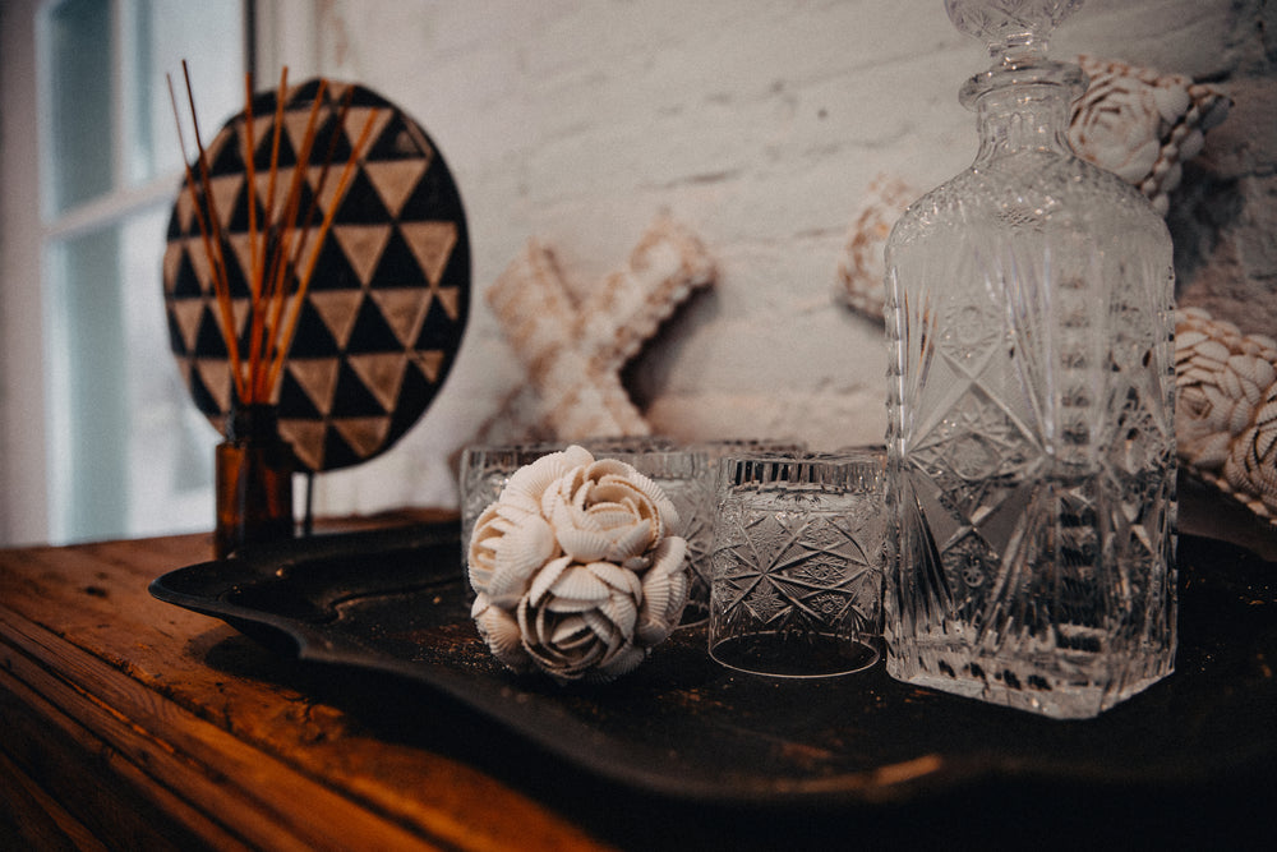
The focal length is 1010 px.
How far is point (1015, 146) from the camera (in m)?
0.365
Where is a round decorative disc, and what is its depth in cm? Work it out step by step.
Location: (351, 286)
Opposite edges: (317, 79), (336, 466)
Size in the image = sqrt((336 - 317)^2 + (466 - 79)^2) = 387 px
Real size: about 24.5 cm
Distance = focal length * real size / size in the image = 1010 * 24.5 / 387 = 63.9 cm
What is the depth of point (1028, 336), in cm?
33.9
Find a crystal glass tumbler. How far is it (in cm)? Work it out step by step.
Location: (798, 562)
Opposite edges: (785, 675), (811, 455)
Size in the image = sqrt((811 - 785)^2 + (675 - 455)^2) = 222 px
Real size: about 8.3 cm
Distance = focal length * real size / size in the image = 1010 * 8.3 / 222 = 37.8 cm
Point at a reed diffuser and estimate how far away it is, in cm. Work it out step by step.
Location: (267, 299)
Opposite edges: (240, 548), (286, 69)
Size in the image = sqrt((286 - 240)^2 + (548 - 69)^2) = 481 px
Real size: about 27.1 cm
Distance = focal length * real size / size in the image = 1010 * 27.1 / 481 = 56.9 cm
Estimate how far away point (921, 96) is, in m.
0.547
